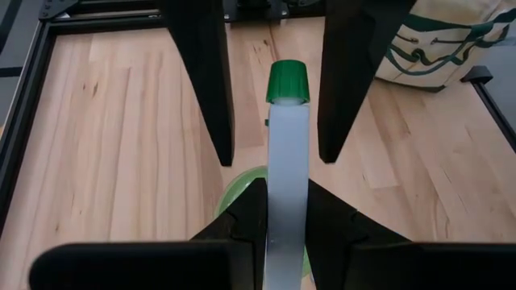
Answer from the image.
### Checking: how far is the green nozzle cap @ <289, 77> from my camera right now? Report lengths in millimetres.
88

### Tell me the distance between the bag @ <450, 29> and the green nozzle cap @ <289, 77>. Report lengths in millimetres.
350

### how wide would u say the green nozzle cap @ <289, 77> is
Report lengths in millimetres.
13

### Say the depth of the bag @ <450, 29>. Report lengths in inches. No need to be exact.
13

